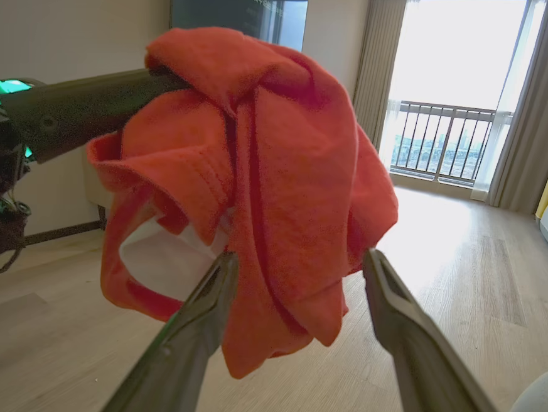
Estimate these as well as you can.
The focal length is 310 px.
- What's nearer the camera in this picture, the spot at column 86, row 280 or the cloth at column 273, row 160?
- The cloth at column 273, row 160 is closer.
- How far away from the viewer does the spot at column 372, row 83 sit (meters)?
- 3.458 m from the camera.
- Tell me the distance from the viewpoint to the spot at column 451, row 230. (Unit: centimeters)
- About 205.4 cm.
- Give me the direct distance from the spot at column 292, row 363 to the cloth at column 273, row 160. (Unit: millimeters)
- Looks like 814 mm.
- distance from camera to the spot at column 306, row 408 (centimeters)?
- I'd say 68.9 cm.
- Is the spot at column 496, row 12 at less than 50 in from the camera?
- no
